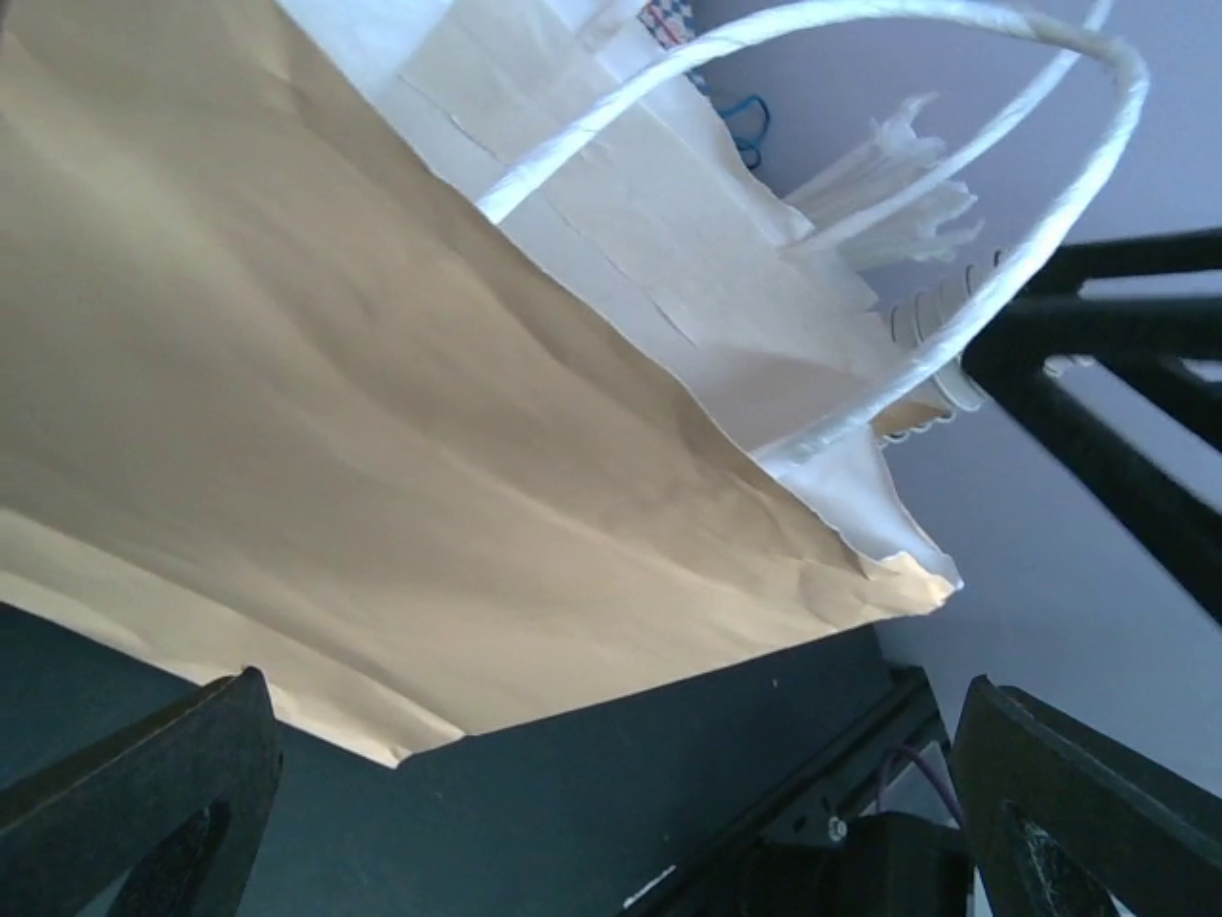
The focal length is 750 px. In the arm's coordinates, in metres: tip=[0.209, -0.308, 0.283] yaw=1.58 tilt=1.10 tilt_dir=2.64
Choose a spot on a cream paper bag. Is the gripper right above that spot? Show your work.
Cream paper bag: at (325, 447)
Going straight down, the gripper lands at: (114, 777)
Error right in the image ≈ -0.015 m, ignoring height (the point only appears right of the landing spot because of the viewpoint)
Error up in the image ≈ 0.062 m
Image right, in the arm's axes = (cos(yaw), sin(yaw)) = (cos(1.58), sin(1.58)) = (-0.009, 1.000)
Image up, in the arm's axes = (-sin(yaw), cos(yaw)) = (-1.000, -0.009)
Move = error right · image right + error up · image up = -0.015 · (-0.009, 1.000) + 0.062 · (-1.000, -0.009) = (-0.062, -0.016) m
New position = tip + move = (0.209, -0.308) + (-0.062, -0.016) = (0.147, -0.324) m
Length of the move = √((-0.062)² + (-0.016)²) = 0.064 m
Lined up (within 0.02 m)? 0.064 ≥ 0.02, so no
